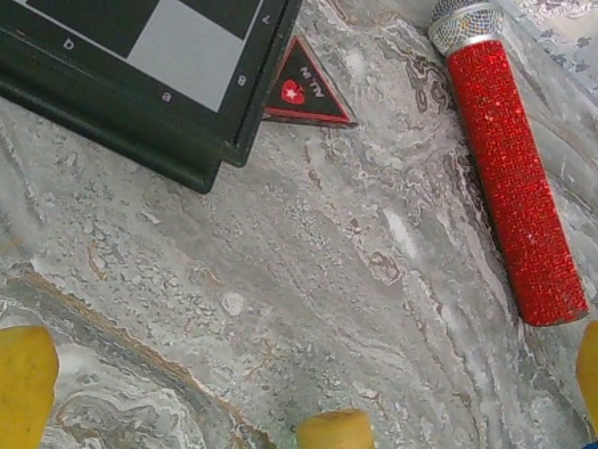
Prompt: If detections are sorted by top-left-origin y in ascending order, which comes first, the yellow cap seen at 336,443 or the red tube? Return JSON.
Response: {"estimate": "the red tube"}

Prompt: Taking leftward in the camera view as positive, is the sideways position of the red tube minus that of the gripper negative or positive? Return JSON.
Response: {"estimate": "negative"}

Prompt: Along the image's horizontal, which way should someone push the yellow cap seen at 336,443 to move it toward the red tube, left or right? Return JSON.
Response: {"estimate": "right"}

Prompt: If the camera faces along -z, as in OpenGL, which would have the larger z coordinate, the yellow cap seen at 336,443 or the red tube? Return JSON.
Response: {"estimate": "the yellow cap"}

